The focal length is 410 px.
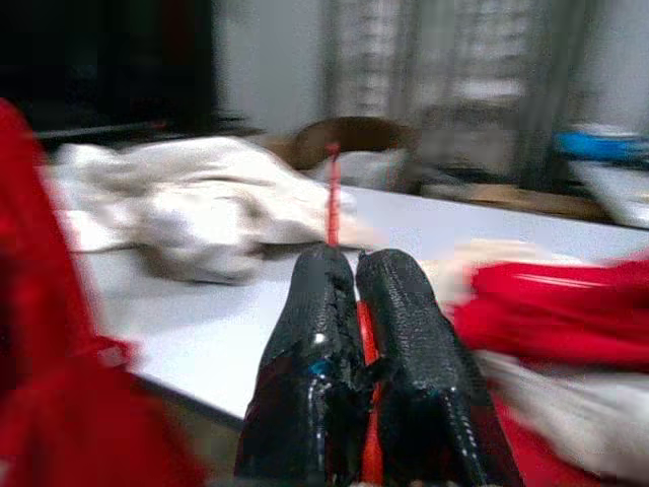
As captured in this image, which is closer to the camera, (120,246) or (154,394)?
(154,394)

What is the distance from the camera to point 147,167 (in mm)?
652

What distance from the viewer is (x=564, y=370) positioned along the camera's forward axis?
0.325 metres

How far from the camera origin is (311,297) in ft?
0.236

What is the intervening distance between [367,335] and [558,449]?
298 millimetres

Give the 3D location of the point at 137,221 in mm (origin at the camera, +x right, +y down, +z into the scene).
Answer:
(-278, -30, 614)

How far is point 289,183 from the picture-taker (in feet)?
2.239

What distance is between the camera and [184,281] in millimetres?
529

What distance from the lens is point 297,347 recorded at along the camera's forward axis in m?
0.061

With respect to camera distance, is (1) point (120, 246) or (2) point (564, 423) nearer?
(2) point (564, 423)

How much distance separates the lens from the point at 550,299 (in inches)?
13.83

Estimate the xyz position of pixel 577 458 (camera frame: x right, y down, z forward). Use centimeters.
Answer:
(17.2, 14.6, 28.2)

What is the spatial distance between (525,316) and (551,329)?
2.1 centimetres

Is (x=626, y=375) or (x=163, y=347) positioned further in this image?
(x=163, y=347)

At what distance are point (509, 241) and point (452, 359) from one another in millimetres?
611

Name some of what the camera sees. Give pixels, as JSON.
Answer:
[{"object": "thin red hanger", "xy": [332, 198]}]

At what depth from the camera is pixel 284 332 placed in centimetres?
6.7

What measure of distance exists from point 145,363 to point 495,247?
47.4 cm
